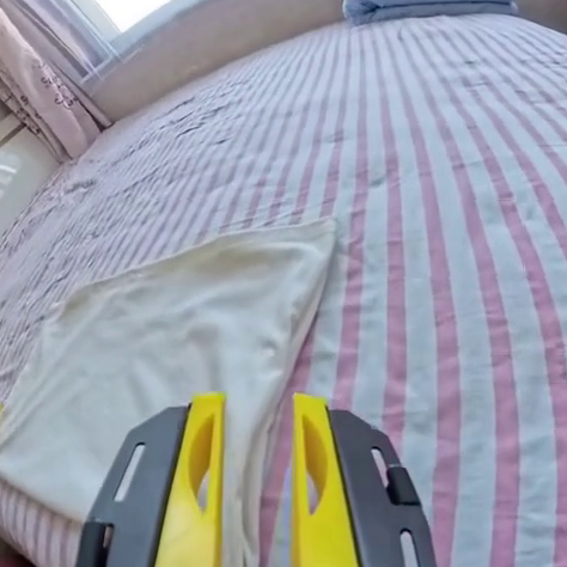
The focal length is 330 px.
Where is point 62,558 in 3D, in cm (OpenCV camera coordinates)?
(-27.3, 30.6, 25.0)

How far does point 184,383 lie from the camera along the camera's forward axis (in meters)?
0.347

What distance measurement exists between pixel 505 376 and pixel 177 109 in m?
1.734

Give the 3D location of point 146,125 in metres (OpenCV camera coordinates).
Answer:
(-0.686, -0.884, 1.667)

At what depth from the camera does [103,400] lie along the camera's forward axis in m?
0.394

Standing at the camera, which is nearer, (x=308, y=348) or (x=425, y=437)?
(x=425, y=437)

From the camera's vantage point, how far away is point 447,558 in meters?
0.154

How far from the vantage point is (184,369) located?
36.2 cm

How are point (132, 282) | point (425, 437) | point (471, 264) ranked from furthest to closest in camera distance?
point (132, 282)
point (471, 264)
point (425, 437)

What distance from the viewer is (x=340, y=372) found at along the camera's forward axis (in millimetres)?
292

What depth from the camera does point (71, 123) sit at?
2.184m

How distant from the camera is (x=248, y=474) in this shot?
0.231 metres

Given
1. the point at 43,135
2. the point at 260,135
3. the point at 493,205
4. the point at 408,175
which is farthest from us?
the point at 43,135

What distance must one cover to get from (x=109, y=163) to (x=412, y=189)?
60.85 inches

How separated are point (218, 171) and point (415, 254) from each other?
20.64 inches

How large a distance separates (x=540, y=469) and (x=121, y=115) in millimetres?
3033

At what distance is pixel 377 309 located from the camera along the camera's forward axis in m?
0.324

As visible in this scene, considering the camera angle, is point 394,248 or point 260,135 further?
point 260,135

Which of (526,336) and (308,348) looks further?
(308,348)

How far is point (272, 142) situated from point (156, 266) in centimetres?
38.2

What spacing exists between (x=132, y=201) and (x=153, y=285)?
0.538 meters

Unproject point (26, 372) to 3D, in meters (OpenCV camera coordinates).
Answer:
(-0.553, 0.150, 0.577)

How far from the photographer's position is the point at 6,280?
1.249 meters
